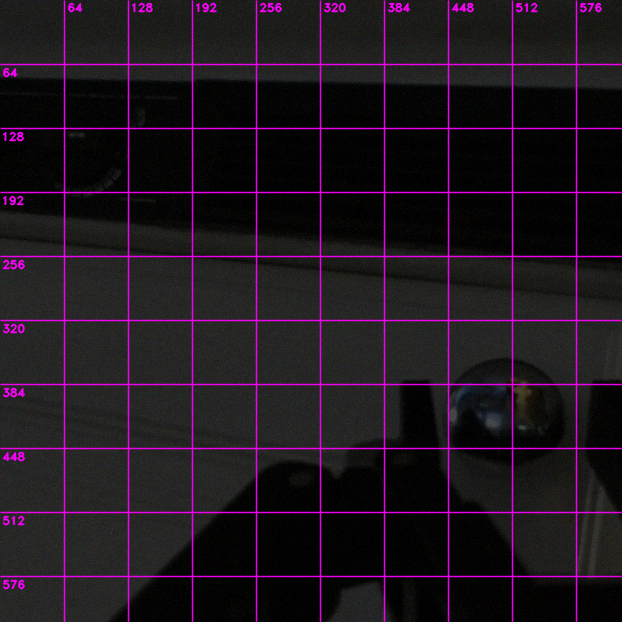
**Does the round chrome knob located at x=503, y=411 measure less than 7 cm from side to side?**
yes

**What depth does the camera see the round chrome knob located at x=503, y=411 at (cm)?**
18.1

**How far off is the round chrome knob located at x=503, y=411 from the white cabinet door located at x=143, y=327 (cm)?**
13.0

